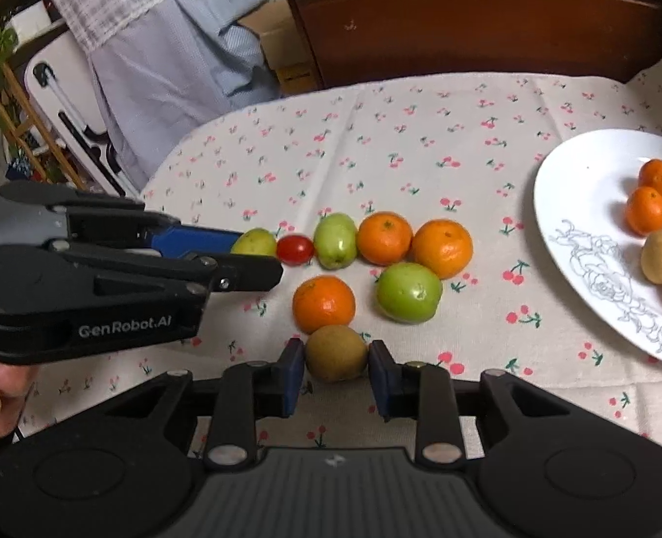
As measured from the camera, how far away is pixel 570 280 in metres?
0.15

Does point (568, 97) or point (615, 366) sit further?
point (568, 97)

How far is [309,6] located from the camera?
345 millimetres

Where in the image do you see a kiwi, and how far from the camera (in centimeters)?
(337, 353), 13.8 centimeters

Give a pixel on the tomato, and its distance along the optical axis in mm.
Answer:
(295, 250), 221 mm

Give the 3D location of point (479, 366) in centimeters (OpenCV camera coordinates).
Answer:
(6.9, 4.6, 15.6)

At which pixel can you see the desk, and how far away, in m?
(437, 153), 0.260 m

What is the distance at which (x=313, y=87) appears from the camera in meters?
0.58

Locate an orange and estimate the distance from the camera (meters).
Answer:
[323, 304], 0.175 meters

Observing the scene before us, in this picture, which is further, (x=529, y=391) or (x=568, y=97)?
(x=568, y=97)

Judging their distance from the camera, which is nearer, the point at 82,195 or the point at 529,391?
the point at 529,391

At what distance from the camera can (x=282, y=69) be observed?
0.56 meters

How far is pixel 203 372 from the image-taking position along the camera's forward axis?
19.6 centimetres

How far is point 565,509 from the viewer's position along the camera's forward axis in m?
0.04

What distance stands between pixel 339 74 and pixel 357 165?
212 mm

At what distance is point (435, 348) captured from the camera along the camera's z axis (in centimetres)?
16.9

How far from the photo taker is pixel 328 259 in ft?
0.68

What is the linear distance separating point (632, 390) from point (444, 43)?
0.37 meters

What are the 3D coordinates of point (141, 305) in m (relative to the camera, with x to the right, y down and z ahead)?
(-0.057, 0.011, 0.099)

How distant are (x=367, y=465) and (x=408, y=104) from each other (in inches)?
12.97

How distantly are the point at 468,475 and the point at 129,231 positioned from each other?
17.7cm
